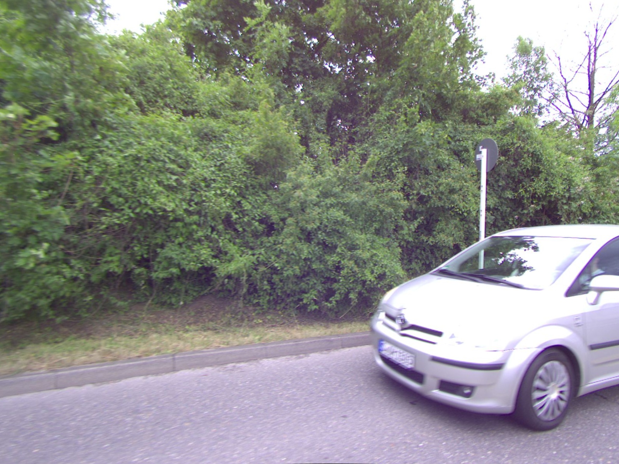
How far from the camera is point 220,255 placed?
6.00m

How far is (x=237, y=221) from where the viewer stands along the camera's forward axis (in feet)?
21.0

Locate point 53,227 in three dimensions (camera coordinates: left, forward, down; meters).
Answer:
(2.72, 4.25, -0.05)

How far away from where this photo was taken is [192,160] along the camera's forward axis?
578cm

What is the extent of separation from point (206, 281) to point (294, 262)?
64.8 inches

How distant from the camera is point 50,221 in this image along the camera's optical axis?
4.37 metres

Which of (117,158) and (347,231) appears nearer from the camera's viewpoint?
(117,158)

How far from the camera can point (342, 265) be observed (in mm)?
6317

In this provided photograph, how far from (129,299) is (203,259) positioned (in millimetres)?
1215

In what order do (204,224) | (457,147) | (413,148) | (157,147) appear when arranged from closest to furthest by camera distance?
(157,147) < (204,224) < (413,148) < (457,147)

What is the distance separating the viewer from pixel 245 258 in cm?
549

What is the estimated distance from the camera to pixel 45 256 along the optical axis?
416cm

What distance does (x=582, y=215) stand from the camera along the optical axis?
949 centimetres

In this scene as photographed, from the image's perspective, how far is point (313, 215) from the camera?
5673 millimetres

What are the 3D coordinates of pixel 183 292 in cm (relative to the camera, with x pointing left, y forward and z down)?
(197, 615, 93)

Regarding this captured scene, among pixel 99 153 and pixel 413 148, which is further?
pixel 413 148

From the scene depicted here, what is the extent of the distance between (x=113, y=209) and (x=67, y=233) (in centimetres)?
58

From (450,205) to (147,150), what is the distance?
260 inches

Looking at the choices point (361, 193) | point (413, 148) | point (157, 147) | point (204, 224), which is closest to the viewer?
point (157, 147)

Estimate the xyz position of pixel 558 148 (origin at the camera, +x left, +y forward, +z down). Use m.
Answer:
(-6.33, 9.34, -2.06)

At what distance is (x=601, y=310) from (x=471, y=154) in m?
5.93

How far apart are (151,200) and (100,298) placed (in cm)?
169

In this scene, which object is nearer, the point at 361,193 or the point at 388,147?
the point at 361,193
